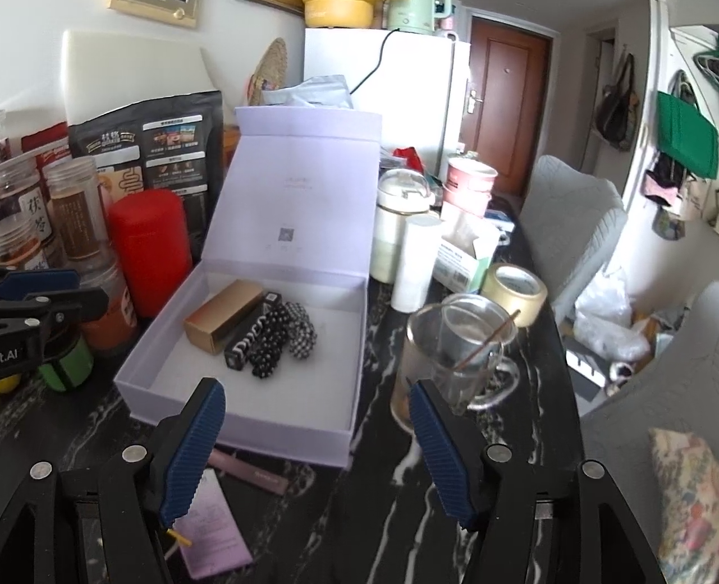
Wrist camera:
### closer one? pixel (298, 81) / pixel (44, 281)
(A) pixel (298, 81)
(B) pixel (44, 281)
B

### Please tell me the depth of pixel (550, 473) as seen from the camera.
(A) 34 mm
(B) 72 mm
B

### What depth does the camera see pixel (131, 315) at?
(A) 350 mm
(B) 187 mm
A

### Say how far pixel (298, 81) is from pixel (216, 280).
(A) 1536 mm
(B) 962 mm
B

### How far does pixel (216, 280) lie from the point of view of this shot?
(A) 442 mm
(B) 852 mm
A

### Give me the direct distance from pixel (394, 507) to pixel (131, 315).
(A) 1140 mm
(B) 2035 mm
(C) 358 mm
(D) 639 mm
C

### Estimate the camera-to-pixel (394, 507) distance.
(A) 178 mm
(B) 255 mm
B

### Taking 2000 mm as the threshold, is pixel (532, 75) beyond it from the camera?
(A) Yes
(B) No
A

